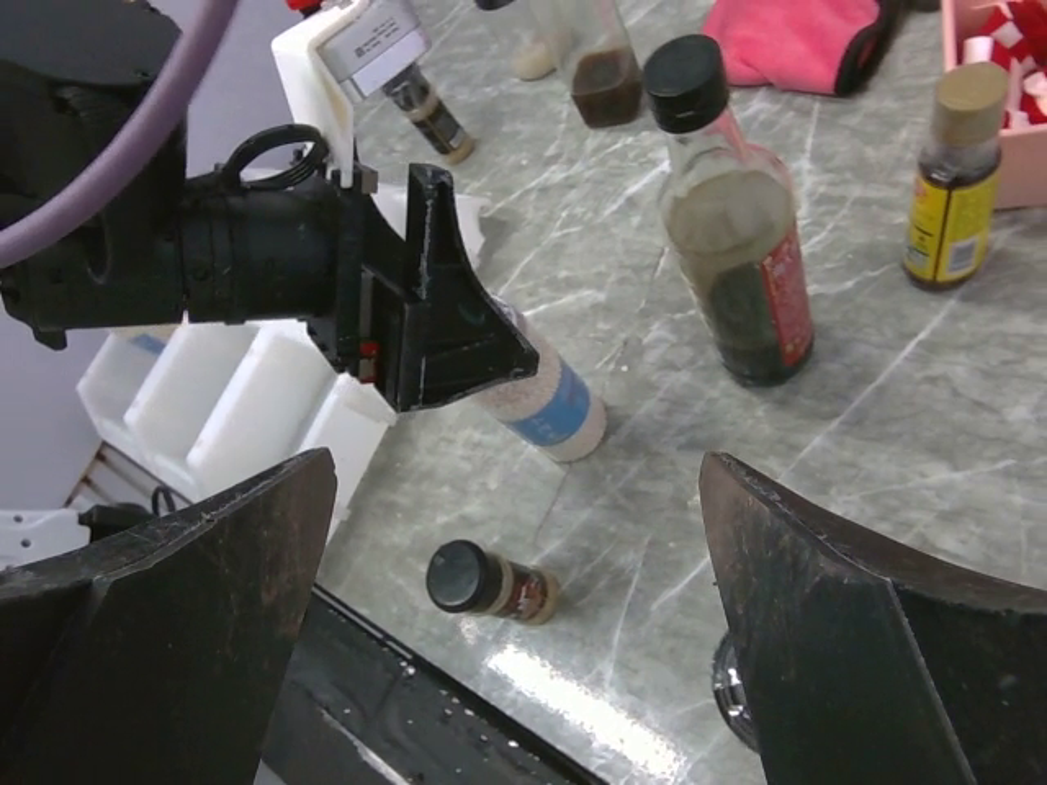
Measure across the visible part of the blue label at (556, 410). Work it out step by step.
Actual size ≈ 5.3 cm
Edge pixels: (530, 442), (582, 381)
Apparent size = sqrt((582 - 530)^2 + (442 - 381)^2) = 80 px
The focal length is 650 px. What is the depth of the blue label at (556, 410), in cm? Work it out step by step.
Distance from the camera = focal length * actual size / apparent size = 650 * 5.3 / 80 = 43.1 cm
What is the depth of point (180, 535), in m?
0.09
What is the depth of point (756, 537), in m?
0.11
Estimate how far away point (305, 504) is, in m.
0.13
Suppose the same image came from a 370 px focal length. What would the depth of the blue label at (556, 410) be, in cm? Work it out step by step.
Distance from the camera = focal length * actual size / apparent size = 370 * 5.3 / 80 = 24.5 cm
